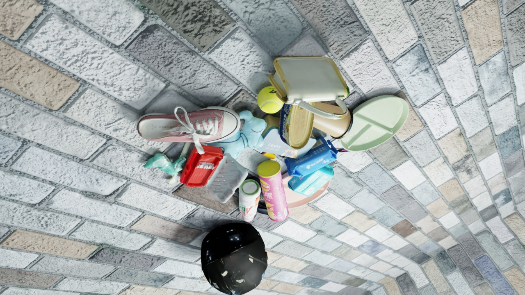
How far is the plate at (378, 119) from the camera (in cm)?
114.7
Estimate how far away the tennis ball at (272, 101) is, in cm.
90.3
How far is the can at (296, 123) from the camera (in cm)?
93.7
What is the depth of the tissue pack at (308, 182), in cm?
118.8
